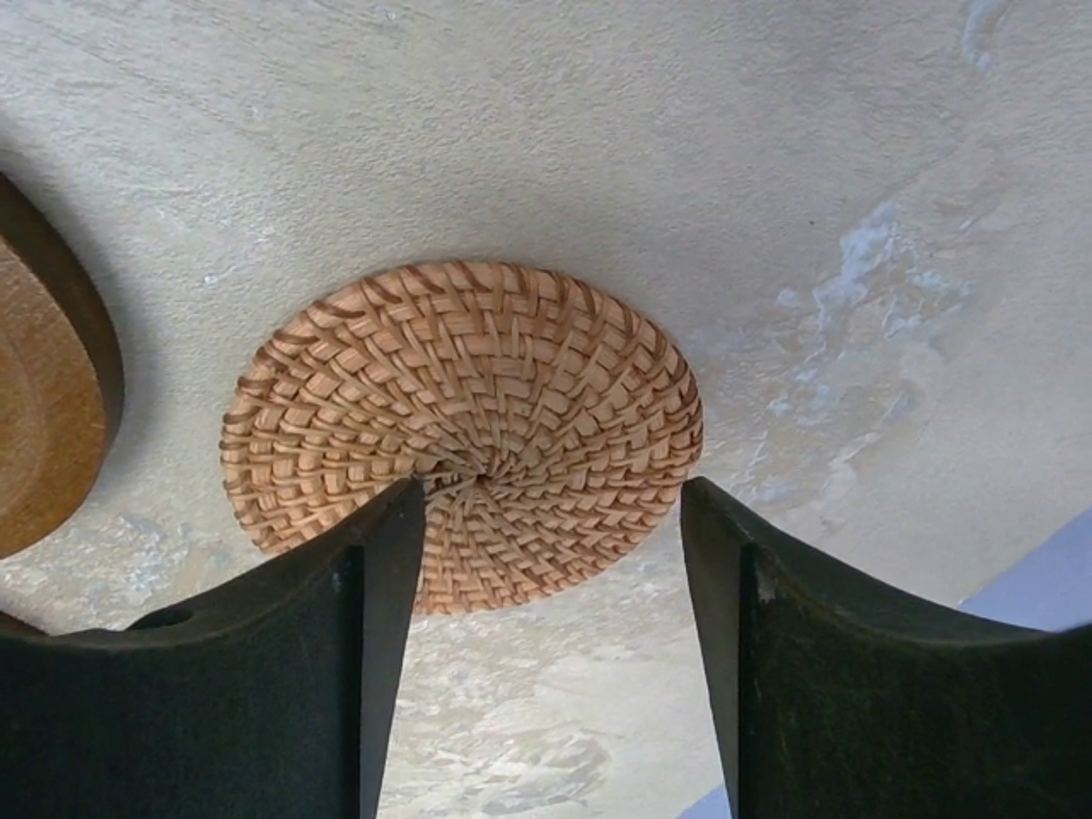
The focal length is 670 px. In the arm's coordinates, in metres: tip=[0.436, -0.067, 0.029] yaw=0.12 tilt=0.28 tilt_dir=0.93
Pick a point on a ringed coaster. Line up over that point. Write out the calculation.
Ringed coaster: at (502, 383)
Spot straight below the gripper: (544, 461)
Gap right in the image ≈ -0.008 m
Gap up in the image ≈ 0.024 m
Image right, in the arm's axes = (cos(yaw), sin(yaw)) = (cos(0.12), sin(0.12)) = (0.993, 0.120)
Image up, in the arm's axes = (-sin(yaw), cos(yaw)) = (-0.120, 0.993)
Move = gap right · image right + gap up · image up = -0.008 · (0.993, 0.120) + 0.024 · (-0.120, 0.993) = (-0.011, 0.023) m
Target = tip + move = (0.436, -0.067) + (-0.011, 0.023) = (0.425, -0.044) m
Distance to move = √((-0.011)² + 0.023²) = 0.025 m
Lined up to begin with (within 0.02 m)? 0.025 ≥ 0.02, so no
